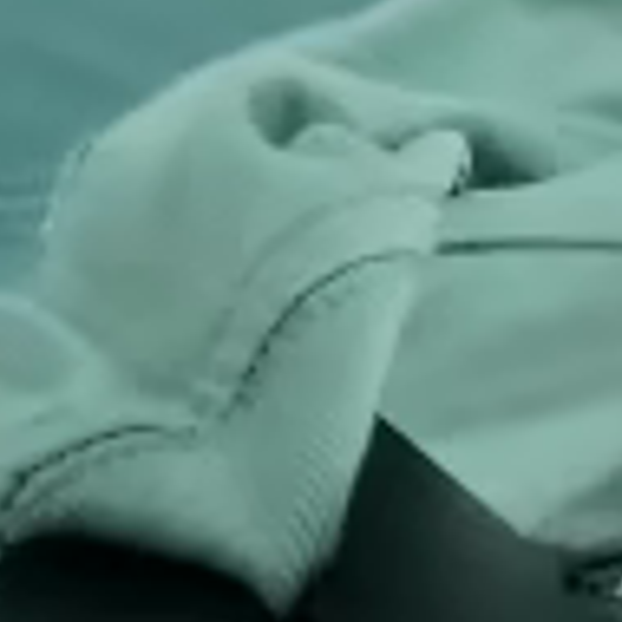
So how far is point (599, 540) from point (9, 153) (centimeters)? approximately 28.2 cm
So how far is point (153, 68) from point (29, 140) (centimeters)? approximately 5.9 cm
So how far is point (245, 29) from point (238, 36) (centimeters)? approximately 0.4 cm
